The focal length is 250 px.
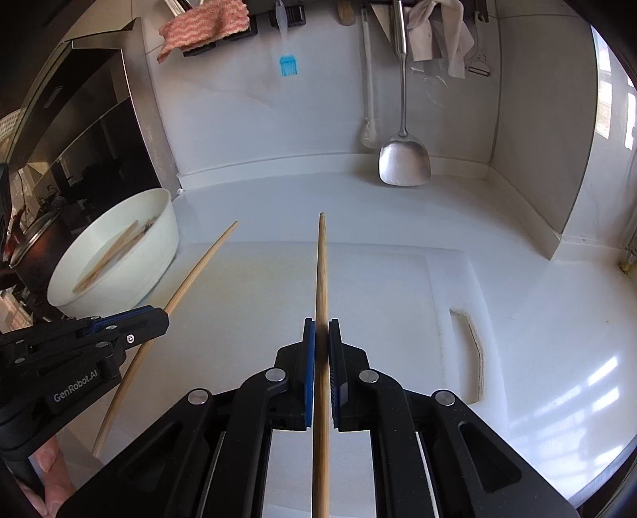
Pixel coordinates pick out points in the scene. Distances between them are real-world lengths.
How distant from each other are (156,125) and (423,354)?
2.156ft

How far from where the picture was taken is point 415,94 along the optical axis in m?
0.350

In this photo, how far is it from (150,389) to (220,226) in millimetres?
275

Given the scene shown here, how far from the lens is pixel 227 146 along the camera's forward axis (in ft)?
1.530

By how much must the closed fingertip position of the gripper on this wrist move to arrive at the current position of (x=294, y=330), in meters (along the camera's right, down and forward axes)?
(-0.024, 0.015, 0.086)

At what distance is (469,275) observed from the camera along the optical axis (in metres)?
0.239

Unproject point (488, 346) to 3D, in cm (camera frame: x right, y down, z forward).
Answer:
(15.5, 6.8, 17.9)

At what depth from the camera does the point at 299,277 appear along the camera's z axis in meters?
0.261

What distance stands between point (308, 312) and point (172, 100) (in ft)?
1.822

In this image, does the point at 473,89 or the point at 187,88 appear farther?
the point at 187,88

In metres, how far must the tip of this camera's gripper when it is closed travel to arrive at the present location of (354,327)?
0.088

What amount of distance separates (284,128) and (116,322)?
46.6cm

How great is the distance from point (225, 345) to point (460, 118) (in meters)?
0.554

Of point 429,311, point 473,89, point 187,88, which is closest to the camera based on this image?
point 429,311

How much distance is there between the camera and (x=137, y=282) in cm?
25.2

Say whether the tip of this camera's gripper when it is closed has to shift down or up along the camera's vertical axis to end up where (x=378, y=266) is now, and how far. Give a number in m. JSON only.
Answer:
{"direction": "up", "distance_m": 0.042}

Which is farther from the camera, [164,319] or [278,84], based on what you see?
[278,84]

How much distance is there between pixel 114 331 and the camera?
0.092 metres

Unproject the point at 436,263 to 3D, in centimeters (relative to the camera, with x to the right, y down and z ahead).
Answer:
(13.2, -0.9, 25.6)

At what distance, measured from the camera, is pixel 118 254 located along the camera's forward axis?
1.084 ft

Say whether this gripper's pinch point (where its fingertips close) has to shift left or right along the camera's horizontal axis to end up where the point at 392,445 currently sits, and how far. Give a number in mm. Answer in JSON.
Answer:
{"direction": "right", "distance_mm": 17}

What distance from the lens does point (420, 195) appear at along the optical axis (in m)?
0.386

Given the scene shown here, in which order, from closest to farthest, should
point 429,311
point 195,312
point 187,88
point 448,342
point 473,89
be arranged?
point 448,342 → point 429,311 → point 195,312 → point 473,89 → point 187,88

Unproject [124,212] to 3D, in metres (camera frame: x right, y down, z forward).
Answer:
(-0.412, -0.125, 0.382)

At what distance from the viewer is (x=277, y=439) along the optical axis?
0.483 feet

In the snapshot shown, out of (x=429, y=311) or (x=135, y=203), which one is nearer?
(x=429, y=311)

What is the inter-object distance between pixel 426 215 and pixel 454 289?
0.155 metres
